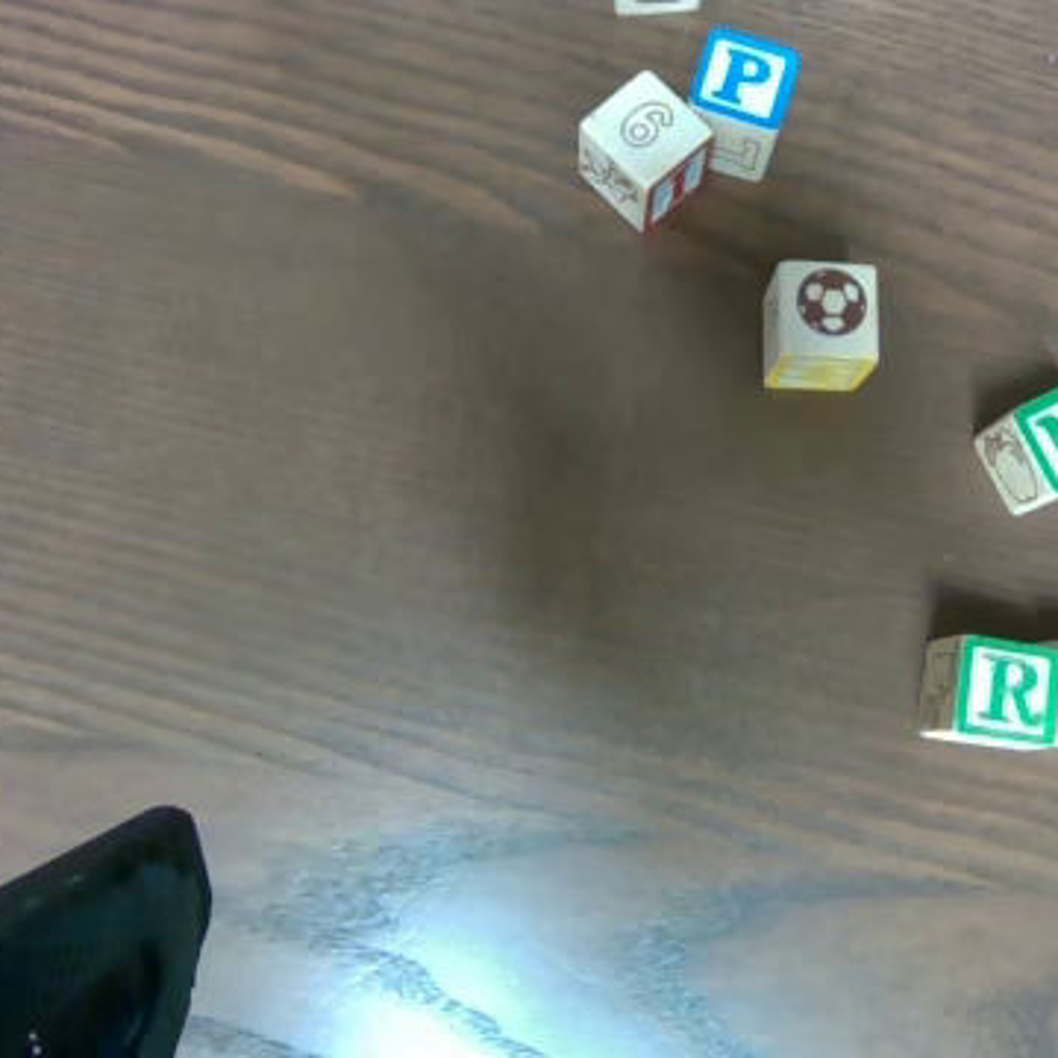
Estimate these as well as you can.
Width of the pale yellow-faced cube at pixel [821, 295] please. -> Maybe 33 millimeters.
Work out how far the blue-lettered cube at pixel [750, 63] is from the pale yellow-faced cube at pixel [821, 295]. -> That's roughly 80 millimeters.
